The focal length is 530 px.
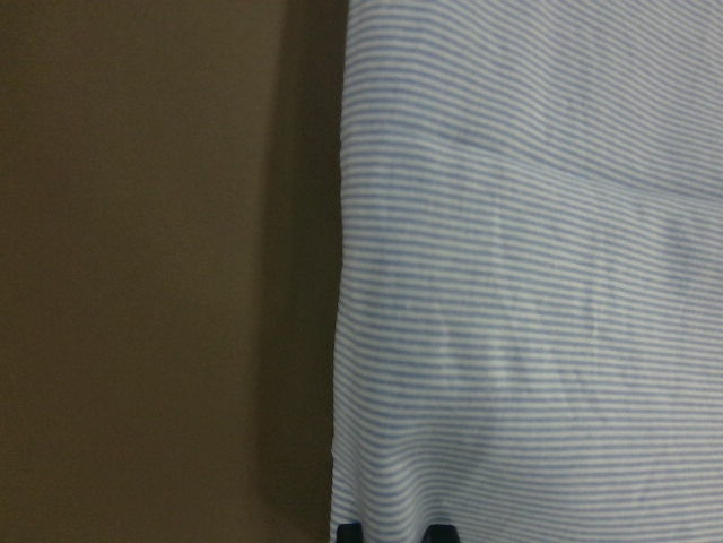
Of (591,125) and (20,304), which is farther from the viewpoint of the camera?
(591,125)

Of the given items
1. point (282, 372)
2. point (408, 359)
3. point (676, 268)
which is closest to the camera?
point (408, 359)

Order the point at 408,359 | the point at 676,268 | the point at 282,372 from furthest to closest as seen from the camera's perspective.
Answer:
the point at 676,268 → the point at 282,372 → the point at 408,359

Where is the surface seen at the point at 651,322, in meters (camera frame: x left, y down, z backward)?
(-0.093, 0.015, -0.168)

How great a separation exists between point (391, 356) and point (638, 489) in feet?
0.304

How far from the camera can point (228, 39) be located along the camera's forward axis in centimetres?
14.4

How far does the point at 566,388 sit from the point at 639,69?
0.353 ft

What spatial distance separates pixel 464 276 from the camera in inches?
5.23

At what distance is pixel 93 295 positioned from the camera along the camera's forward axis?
0.139 meters

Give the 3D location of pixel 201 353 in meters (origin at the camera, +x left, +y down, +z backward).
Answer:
(0.045, 0.022, -0.147)

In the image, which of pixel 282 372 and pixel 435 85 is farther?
pixel 282 372

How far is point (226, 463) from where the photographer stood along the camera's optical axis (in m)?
0.150

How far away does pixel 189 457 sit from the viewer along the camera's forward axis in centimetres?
14.7

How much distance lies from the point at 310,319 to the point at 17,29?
10.6cm

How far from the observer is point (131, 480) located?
0.143 metres

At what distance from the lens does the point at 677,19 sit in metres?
0.176

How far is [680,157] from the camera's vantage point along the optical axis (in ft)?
0.585

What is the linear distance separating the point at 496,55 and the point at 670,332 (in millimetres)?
105

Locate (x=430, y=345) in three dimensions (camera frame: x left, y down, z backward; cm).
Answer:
(-1.7, 1.8, -13.1)

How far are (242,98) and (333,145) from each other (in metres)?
0.028

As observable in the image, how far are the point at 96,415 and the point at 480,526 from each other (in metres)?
0.112

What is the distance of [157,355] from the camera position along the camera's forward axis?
144mm

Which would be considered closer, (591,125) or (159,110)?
(159,110)
